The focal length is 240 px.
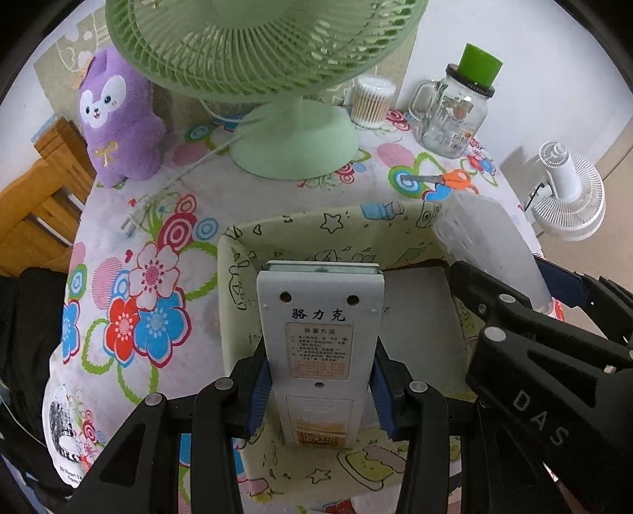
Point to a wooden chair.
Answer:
(35, 205)

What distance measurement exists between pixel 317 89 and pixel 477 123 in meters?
0.244

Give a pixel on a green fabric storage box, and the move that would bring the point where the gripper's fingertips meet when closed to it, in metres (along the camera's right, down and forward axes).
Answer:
(253, 253), offset (-0.041, -0.049, 0.018)

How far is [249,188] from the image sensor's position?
0.263m

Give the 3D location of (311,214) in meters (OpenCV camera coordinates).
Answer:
(-0.004, -0.035, 0.135)

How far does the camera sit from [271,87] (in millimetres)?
138

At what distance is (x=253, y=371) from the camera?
86 mm

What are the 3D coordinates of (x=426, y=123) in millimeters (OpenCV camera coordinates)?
(159, -225, 282)

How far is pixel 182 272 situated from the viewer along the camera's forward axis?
0.727 feet

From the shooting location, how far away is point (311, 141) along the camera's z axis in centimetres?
27.0

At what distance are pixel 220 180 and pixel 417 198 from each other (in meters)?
0.245

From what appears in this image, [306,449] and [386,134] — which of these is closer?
[306,449]

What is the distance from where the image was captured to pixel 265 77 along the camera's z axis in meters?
0.124

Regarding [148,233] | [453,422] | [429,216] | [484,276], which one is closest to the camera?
[453,422]

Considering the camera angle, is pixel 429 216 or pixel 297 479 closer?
pixel 297 479

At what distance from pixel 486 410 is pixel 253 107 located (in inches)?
17.03

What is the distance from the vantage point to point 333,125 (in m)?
0.284

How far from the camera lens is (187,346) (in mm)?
196

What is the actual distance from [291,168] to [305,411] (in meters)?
0.253

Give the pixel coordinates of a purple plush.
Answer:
[116, 118]
